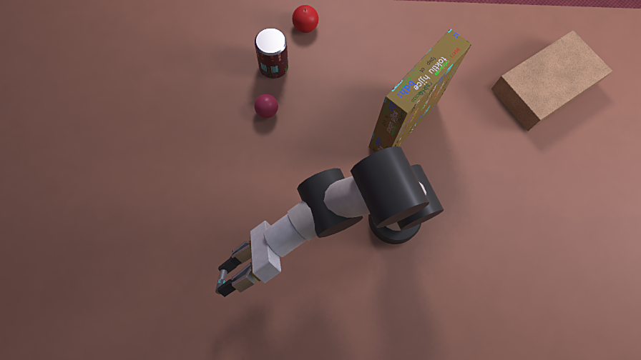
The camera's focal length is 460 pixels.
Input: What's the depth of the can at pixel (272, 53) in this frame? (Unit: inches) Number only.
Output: 41.0
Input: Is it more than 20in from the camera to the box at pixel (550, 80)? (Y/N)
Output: Y
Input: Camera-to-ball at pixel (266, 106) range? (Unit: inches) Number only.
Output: 41.8
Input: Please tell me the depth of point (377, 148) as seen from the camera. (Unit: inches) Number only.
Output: 41.8
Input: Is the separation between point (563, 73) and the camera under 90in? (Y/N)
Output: Y
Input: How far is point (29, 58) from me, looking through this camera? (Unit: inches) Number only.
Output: 45.0
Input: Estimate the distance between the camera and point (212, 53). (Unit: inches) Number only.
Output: 45.8
